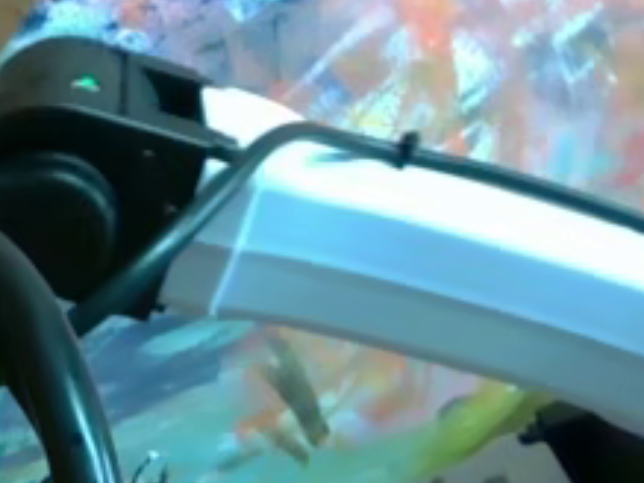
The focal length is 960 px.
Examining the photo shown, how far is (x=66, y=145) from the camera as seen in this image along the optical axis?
23.9cm

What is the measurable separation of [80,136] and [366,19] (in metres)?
0.731

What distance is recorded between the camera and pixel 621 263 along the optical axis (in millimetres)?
304

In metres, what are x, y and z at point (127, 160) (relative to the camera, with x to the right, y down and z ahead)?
(-0.051, -0.021, 0.245)

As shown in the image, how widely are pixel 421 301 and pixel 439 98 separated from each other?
0.763 m

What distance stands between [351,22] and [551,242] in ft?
2.200

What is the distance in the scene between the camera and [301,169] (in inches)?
10.67

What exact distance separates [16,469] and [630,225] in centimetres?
92.5

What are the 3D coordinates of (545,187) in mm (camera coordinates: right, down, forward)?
(68, -18, 321)

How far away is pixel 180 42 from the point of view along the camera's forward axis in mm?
866

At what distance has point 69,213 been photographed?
23.9 cm

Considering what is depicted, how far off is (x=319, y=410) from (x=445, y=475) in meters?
0.848

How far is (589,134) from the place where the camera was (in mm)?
1138

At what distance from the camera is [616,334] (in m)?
0.310

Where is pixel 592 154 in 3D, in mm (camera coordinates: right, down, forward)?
(297, -100, 1159)

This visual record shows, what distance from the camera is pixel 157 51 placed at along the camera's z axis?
0.860 m

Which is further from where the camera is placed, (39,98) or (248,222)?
(248,222)

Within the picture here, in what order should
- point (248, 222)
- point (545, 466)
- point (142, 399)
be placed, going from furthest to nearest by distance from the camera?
1. point (142, 399)
2. point (545, 466)
3. point (248, 222)

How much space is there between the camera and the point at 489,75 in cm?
104.1

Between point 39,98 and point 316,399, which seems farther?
point 316,399

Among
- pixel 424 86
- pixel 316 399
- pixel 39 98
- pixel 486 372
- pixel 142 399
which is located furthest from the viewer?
pixel 316 399

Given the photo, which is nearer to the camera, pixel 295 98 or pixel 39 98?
pixel 39 98

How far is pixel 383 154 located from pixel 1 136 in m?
0.114
